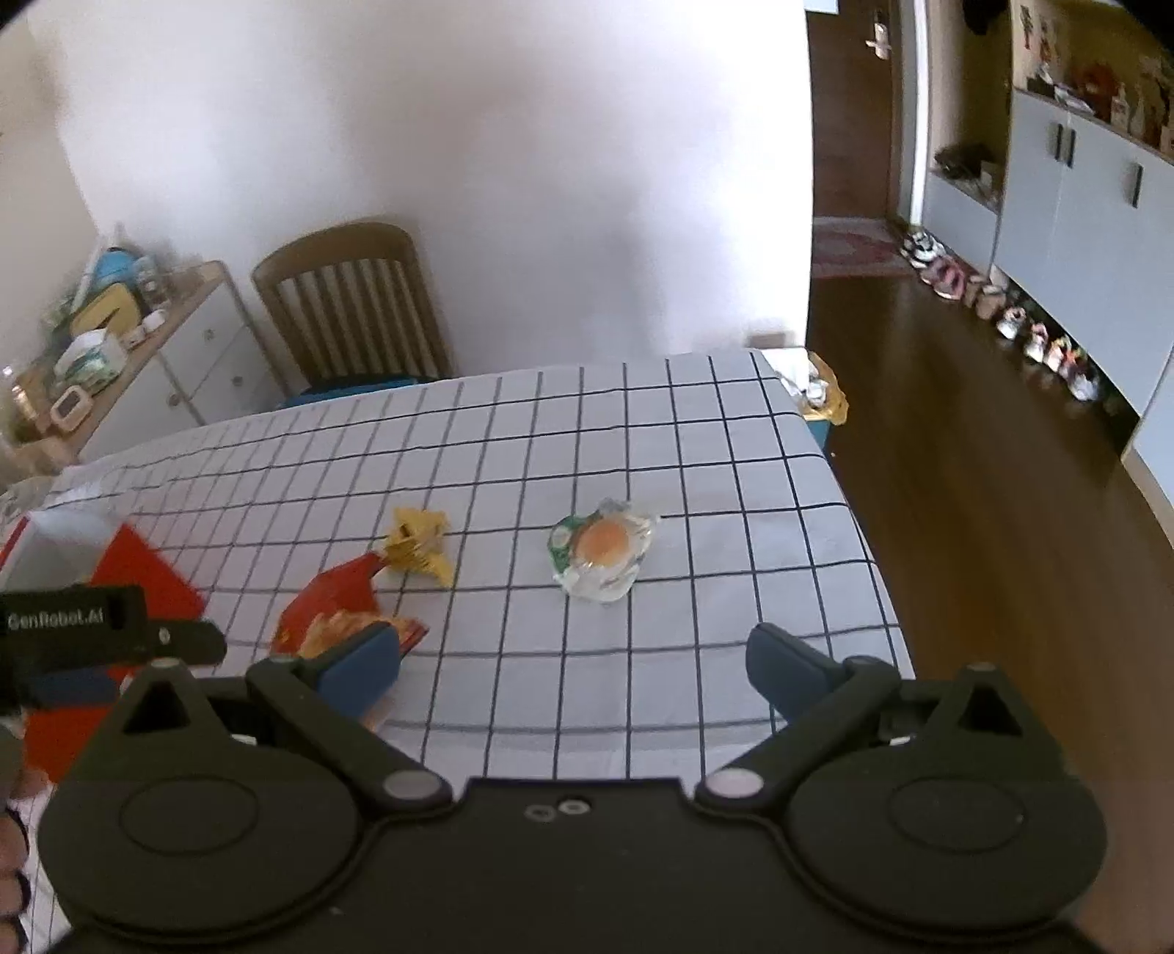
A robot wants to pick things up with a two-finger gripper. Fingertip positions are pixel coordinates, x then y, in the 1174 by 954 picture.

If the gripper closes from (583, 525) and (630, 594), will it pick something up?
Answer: Yes

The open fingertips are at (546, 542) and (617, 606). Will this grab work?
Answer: Yes

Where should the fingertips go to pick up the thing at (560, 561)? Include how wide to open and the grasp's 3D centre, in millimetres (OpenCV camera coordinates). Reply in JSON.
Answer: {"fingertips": [[538, 561], [661, 523]], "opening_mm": 79, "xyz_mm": [14, 26, 334]}

